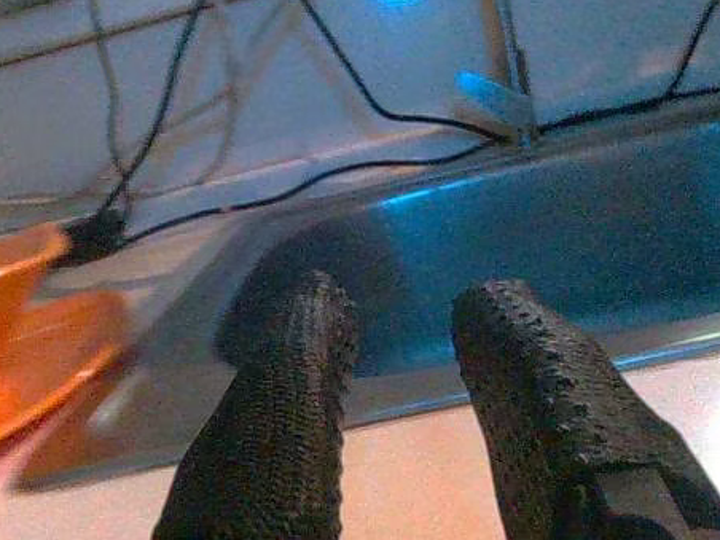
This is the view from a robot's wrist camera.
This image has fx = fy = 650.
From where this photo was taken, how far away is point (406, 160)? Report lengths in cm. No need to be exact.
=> 63 centimetres.
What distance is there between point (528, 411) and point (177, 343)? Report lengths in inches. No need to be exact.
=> 11 inches.
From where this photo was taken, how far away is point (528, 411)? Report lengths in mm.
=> 71 millimetres.
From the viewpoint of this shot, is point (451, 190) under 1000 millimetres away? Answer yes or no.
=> Yes.
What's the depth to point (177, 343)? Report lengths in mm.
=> 320 millimetres.
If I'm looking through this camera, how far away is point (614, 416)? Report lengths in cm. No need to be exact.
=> 7 centimetres.
